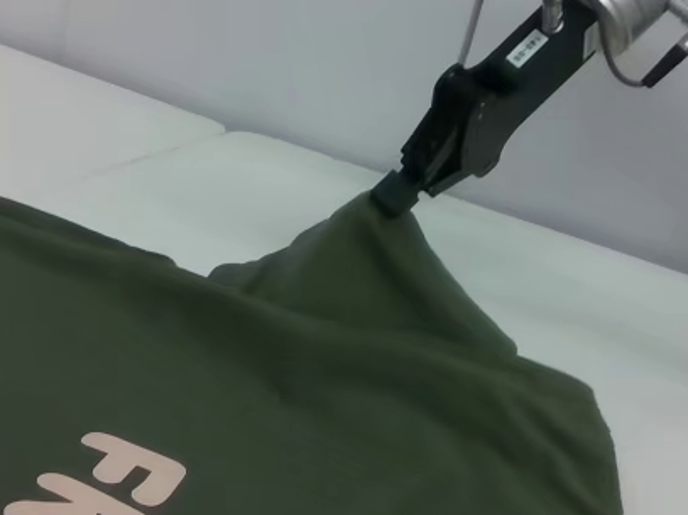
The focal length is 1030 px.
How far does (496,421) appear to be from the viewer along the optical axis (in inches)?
19.13

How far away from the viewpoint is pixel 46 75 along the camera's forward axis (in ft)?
3.010

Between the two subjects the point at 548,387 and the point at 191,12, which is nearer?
the point at 548,387

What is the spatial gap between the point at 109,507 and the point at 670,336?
1.405ft

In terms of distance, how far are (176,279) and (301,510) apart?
18.4 cm

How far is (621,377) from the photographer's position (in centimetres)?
60.4

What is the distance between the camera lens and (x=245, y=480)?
1.346ft

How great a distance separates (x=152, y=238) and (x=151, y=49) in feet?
1.148

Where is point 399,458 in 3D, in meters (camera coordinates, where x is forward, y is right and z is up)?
(0.451, 0.024, -0.088)

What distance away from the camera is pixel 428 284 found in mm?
553

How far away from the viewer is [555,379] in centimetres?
54.5

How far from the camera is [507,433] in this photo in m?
0.481

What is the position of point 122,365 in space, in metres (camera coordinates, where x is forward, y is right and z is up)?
(0.470, -0.103, -0.050)

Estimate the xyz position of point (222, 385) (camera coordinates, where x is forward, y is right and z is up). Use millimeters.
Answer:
(475, -57, -60)

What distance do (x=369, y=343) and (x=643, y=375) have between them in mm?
183

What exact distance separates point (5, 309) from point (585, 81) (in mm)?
494

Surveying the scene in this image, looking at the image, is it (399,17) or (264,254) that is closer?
(264,254)

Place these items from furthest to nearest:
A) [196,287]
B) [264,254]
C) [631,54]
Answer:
[631,54] → [264,254] → [196,287]

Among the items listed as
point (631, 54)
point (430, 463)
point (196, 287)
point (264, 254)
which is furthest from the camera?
point (631, 54)

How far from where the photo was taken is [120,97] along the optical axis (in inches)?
35.78

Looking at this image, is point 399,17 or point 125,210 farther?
point 399,17

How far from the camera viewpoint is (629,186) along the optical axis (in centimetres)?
82.0

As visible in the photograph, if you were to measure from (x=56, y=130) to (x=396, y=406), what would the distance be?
0.418 meters
